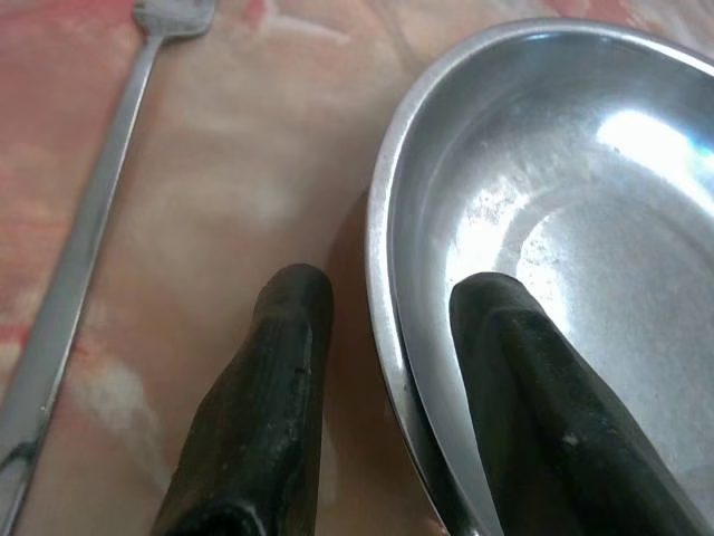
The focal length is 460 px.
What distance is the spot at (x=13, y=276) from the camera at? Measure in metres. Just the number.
0.103
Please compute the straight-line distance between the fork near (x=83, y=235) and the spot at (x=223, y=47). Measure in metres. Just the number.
0.079
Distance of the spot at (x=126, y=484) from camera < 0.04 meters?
no
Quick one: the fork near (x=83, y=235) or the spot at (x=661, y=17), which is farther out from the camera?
spot at (x=661, y=17)
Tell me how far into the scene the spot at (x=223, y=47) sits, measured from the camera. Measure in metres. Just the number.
0.149
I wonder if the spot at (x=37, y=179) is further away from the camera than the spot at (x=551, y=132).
no
